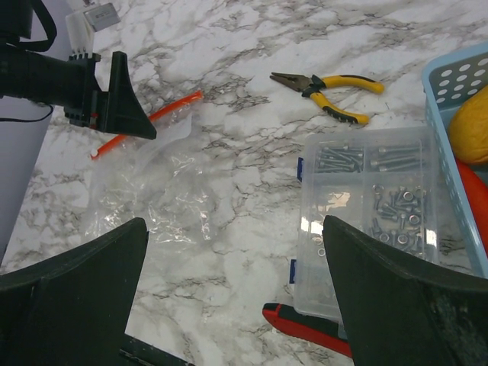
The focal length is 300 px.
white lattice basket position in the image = not in frame
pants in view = no
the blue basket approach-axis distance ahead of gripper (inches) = 7.2
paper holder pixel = no paper holder in view
